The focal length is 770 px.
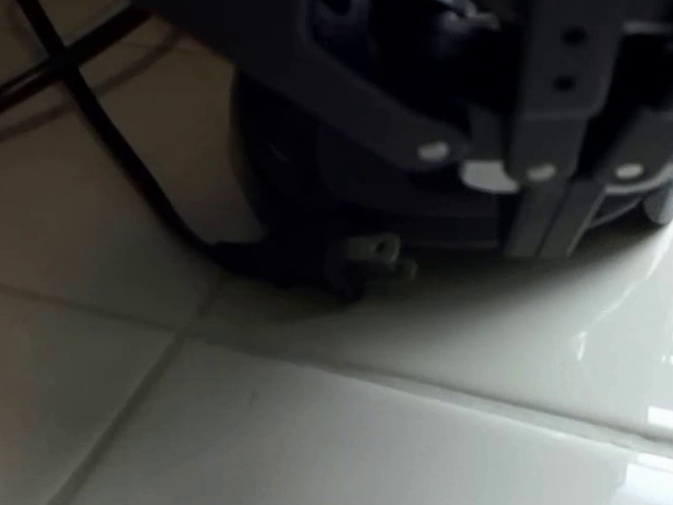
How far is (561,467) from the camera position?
159mm

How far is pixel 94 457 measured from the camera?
0.174 metres

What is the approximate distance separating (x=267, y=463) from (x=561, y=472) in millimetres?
63

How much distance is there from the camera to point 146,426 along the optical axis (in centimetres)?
17.8

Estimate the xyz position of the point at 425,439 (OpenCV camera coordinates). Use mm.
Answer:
(20, 41, 168)

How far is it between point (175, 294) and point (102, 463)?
0.168ft

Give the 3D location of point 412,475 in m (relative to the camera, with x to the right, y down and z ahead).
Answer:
(0.016, 0.047, 0.162)

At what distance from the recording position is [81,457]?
175mm

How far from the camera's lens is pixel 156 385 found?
18.7 centimetres

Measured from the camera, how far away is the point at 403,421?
171mm

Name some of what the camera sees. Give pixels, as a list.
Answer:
- plug [372, 253]

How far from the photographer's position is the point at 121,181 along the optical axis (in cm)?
24.8

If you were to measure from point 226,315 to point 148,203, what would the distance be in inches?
2.18

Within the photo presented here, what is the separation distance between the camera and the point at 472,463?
162 millimetres

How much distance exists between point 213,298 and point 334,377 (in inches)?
1.69
